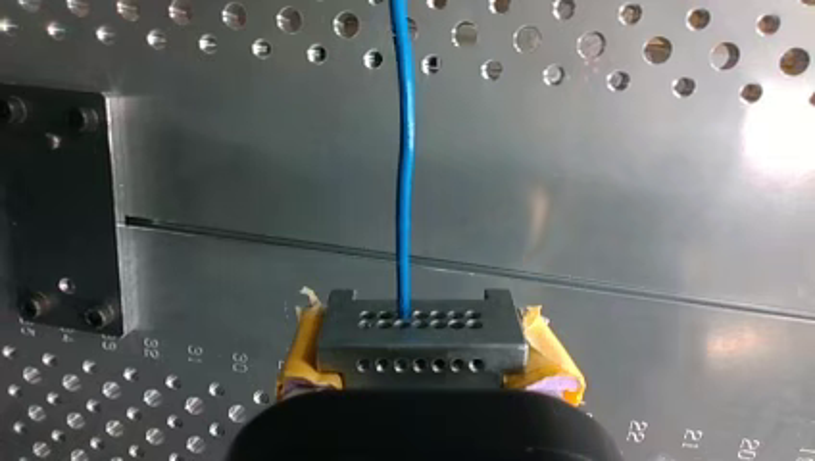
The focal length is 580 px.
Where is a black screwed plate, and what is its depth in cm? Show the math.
Position in the image: (58, 202)
Endpoints: (48, 89), (66, 327)
Size in pixels = √((66 − 48)² + (327 − 89)²) = 239 px
True size ≈ 9.7 cm
Depth = focal length × true size ÷ size in pixels = 580 × 9.7 ÷ 239 = 23.5 cm
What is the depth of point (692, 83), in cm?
18.2
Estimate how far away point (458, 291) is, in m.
0.216
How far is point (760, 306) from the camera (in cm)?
19.8
